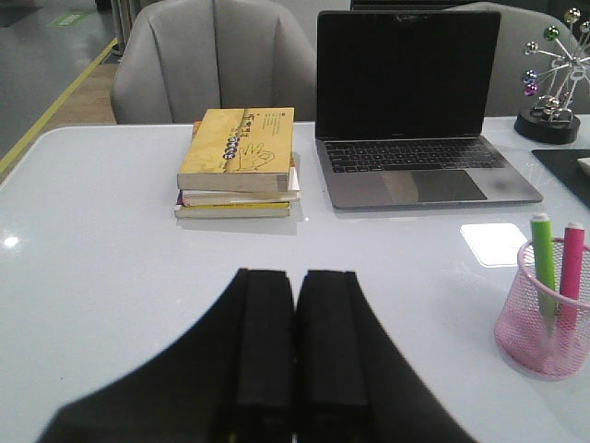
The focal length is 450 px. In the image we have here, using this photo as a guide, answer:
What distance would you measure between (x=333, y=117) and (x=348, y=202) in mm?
207

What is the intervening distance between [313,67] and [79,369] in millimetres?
799

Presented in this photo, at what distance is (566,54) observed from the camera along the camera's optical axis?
79.2 centimetres

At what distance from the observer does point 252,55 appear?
42.44 inches

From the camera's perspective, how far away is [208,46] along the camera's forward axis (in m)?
1.068

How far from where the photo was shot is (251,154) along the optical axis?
61.9cm

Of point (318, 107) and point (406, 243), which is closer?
point (406, 243)

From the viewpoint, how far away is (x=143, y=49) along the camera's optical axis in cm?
99.5

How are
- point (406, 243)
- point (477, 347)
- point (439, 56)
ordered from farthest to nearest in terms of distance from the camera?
1. point (439, 56)
2. point (406, 243)
3. point (477, 347)

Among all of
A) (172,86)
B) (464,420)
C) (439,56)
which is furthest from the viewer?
(172,86)

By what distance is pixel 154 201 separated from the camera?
2.095 feet

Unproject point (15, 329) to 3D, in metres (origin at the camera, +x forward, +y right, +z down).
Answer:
(0.449, -0.276, 0.127)

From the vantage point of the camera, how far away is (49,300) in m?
0.482

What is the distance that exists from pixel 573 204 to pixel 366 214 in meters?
0.302

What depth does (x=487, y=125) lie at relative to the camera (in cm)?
87.5

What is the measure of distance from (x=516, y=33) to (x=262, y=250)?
848 mm

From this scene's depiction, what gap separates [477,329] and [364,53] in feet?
1.529

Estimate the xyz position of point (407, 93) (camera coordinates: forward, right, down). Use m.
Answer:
(0.771, 0.189, -0.182)

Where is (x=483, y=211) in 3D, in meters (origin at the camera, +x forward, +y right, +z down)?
(0.632, 0.261, 0.015)

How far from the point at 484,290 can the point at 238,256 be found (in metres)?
0.284

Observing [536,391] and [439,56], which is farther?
[439,56]

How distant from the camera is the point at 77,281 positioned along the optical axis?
50.6 centimetres

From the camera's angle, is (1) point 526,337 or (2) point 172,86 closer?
(1) point 526,337
